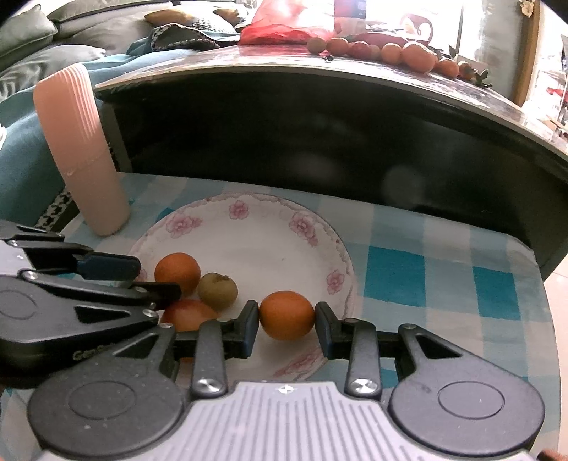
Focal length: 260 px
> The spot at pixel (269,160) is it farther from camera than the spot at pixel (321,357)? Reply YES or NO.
YES
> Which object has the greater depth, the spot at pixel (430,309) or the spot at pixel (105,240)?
The spot at pixel (105,240)
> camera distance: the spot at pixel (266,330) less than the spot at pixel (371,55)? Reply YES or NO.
YES
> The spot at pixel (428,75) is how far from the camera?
Approximately 23.3 cm
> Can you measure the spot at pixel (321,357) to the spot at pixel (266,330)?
Approximately 3.4 cm
